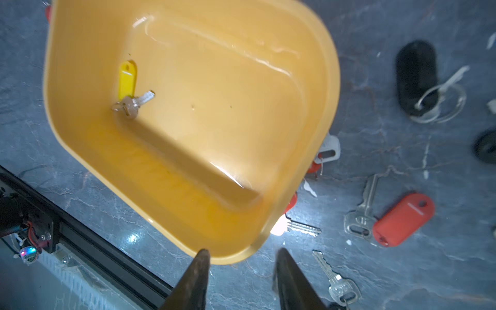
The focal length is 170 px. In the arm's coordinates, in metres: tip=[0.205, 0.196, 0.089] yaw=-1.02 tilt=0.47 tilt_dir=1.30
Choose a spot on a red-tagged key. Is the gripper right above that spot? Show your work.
Red-tagged key: pixel (412, 212)
Going straight down, the gripper lands at: (256, 227)
Error right in the picture ≈ 0.111 m
Error up in the picture ≈ 0.003 m
Picture right, in the arm's axes = (cos(yaw), sin(yaw)) = (cos(-1.02), sin(-1.02)) = (0.523, -0.852)
Picture up, in the arm's axes = (-sin(yaw), cos(yaw)) = (0.852, 0.523)
Move = error right * picture right + error up * picture up = 0.111 * (0.523, -0.852) + 0.003 * (0.852, 0.523) = (0.061, -0.093) m
New position = tip + move = (0.205, 0.196) + (0.061, -0.093) = (0.266, 0.103) m
Length of the move = sqrt(0.061^2 + (-0.093)^2) = 0.111 m
Lined up (within 0.02 m)? 0.111 >= 0.02, so no
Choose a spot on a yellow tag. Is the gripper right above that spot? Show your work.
Yellow tag: pixel (128, 66)
Going straight down, the gripper lands at: (256, 227)
Error right in the picture ≈ -0.171 m
Error up in the picture ≈ 0.132 m
Picture right, in the arm's axes = (cos(yaw), sin(yaw)) = (cos(-1.02), sin(-1.02)) = (0.523, -0.852)
Picture up, in the arm's axes = (-sin(yaw), cos(yaw)) = (0.852, 0.523)
Move = error right * picture right + error up * picture up = -0.171 * (0.523, -0.852) + 0.132 * (0.852, 0.523) = (0.023, 0.215) m
New position = tip + move = (0.205, 0.196) + (0.023, 0.215) = (0.228, 0.411) m
Length of the move = sqrt(0.023^2 + 0.215^2) = 0.216 m
Lined up (within 0.02 m)? 0.216 >= 0.02, so no
